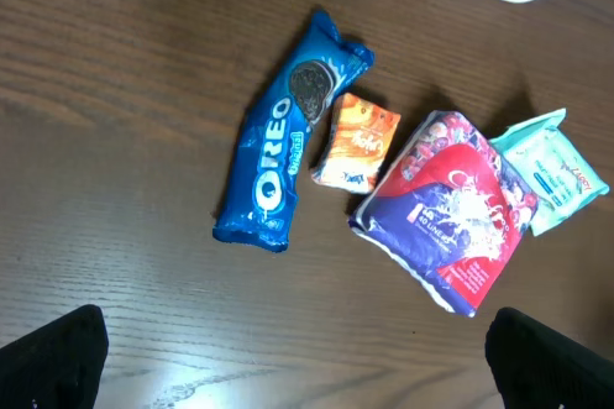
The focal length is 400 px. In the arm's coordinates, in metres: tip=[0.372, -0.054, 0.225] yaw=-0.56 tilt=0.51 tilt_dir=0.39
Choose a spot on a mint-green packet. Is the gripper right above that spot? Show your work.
Mint-green packet: pixel (534, 145)
Where the gripper would land: (202, 214)
Offset right in the picture ~ 0.283 m
Offset up in the picture ~ 0.061 m
Picture right, in the arm's axes = (cos(yaw), sin(yaw)) = (cos(-0.56), sin(-0.56)) = (0.847, -0.531)
Picture up, in the arm's axes = (-sin(yaw), cos(yaw)) = (0.531, 0.847)
Move = offset right * picture right + offset up * picture up = 0.283 * (0.847, -0.531) + 0.061 * (0.531, 0.847) = (0.272, -0.099) m
Target = tip + move = (0.372, -0.054) + (0.272, -0.099) = (0.644, -0.153) m
Distance to move = sqrt(0.272**2 + (-0.099)**2) = 0.289 m
Lined up (within 0.02 m)? 0.289 >= 0.02, so no
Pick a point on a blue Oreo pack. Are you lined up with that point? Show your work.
Blue Oreo pack: pixel (329, 61)
Where the gripper would land: (202, 214)
Offset right in the picture ~ 0.090 m
Offset up in the picture ~ 0.119 m
Picture right, in the arm's axes = (cos(yaw), sin(yaw)) = (cos(-0.56), sin(-0.56)) = (0.847, -0.531)
Picture up, in the arm's axes = (-sin(yaw), cos(yaw)) = (0.531, 0.847)
Move = offset right * picture right + offset up * picture up = 0.090 * (0.847, -0.531) + 0.119 * (0.531, 0.847) = (0.139, 0.053) m
Target = tip + move = (0.372, -0.054) + (0.139, 0.053) = (0.511, -0.001) m
Distance to move = sqrt(0.139**2 + 0.053**2) = 0.149 m
Lined up (within 0.02 m)? 0.149 >= 0.02, so no
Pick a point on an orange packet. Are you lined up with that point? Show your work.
Orange packet: pixel (363, 125)
Where the gripper would land: (202, 214)
Offset right in the picture ~ 0.120 m
Offset up in the picture ~ 0.072 m
Picture right, in the arm's axes = (cos(yaw), sin(yaw)) = (cos(-0.56), sin(-0.56)) = (0.847, -0.531)
Picture up, in the arm's axes = (-sin(yaw), cos(yaw)) = (0.531, 0.847)
Move = offset right * picture right + offset up * picture up = 0.120 * (0.847, -0.531) + 0.072 * (0.531, 0.847) = (0.140, -0.003) m
Target = tip + move = (0.372, -0.054) + (0.140, -0.003) = (0.512, -0.057) m
Distance to move = sqrt(0.140**2 + (-0.003)**2) = 0.140 m
Lined up (within 0.02 m)? 0.140 >= 0.02, so no
